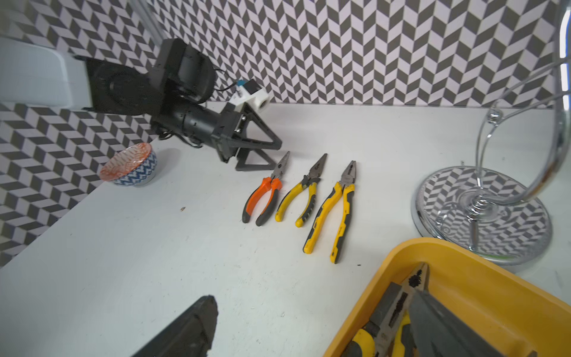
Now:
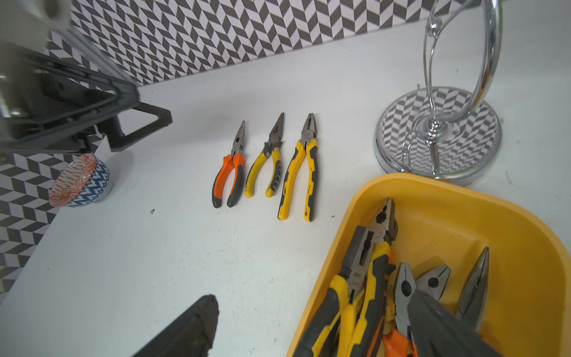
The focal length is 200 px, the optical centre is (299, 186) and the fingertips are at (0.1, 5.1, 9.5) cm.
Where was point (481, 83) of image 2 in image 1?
[543, 176]
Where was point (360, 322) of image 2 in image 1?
out of view
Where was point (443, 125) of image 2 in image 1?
[489, 205]
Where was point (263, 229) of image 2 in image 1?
[285, 257]
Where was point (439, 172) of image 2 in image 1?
[480, 252]
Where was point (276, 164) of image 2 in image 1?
[311, 197]
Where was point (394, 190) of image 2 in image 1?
[433, 256]
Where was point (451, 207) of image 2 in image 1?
[497, 293]
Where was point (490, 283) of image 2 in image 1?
out of view
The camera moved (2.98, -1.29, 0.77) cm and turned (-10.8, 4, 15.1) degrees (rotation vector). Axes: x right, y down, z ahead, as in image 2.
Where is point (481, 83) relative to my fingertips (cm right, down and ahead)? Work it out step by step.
In image 1: (543, 176)
Lens distortion: small
Without the rotation = (543, 176) rotated by (10.8, -4, -15.1) degrees = (508, 79)
Parallax in x = 508 − 481 = 27 px
Pixels from centre = 508 − 299 = 209 px
Depth = (focal length × move right − pixels from centre × move ahead) / parallax = (200 × 2.98 − 209 × 0.77) / 27 = (596 − 160.93) / 27 = 435.07 / 27 = 16.1 cm
Right of the camera ≈ 14.6 cm
Down from the camera ≈ -7.9 cm
From the fingertips = (right, down, depth) − fingertips = (14.6, -7.9, 16.1) − (0.1, 5.1, 9.5) = (14.5, -13.0, 6.6) cm
Would the fingertips close on that exact spot? no
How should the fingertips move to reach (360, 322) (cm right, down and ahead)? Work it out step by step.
In image 1: out of view, so can't triangulate
Estimated depth ≈ 15.6 cm
Right of the camera ≈ 4.7 cm
Down from the camera ≈ 9.9 cm
From the fingertips = (right, down, depth) − fingertips = (4.7, 9.9, 15.6) − (0.1, 5.1, 9.5) = (4.6, 4.8, 6.1) cm
Would the fingertips close on that exact spot? no
